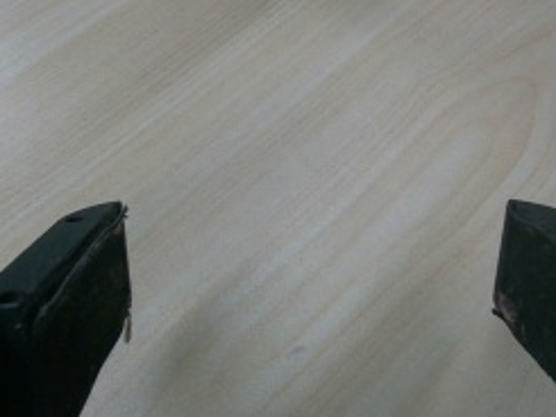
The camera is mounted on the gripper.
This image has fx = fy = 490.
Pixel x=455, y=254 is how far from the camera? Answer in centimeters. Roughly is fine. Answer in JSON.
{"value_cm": 13}
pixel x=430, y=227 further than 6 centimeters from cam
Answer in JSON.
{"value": true}
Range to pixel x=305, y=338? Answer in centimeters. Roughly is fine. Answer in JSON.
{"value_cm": 12}
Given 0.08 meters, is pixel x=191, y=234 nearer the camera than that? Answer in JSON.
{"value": false}
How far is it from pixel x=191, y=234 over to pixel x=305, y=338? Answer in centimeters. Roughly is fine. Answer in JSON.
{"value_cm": 4}
